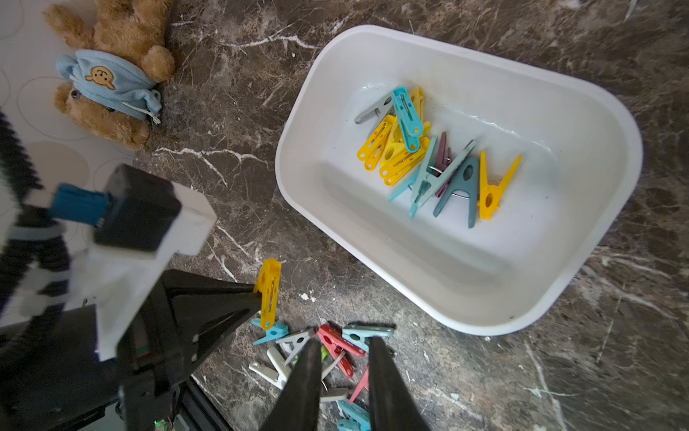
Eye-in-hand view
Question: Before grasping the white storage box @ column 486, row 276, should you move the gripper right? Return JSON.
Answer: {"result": true}

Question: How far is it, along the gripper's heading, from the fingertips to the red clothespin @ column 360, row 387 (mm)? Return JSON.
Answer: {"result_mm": 84}

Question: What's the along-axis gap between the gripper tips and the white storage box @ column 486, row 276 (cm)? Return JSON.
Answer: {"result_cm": 10.3}

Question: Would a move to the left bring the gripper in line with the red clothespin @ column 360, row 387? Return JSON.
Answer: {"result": false}

